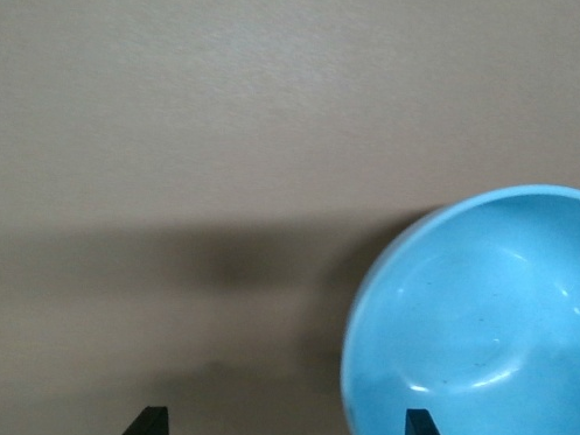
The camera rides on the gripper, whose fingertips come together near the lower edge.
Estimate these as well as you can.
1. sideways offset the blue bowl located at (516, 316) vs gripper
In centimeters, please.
10.6cm to the right.
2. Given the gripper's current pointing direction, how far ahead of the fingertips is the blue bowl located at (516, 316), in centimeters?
5.5cm in the pointing direction.
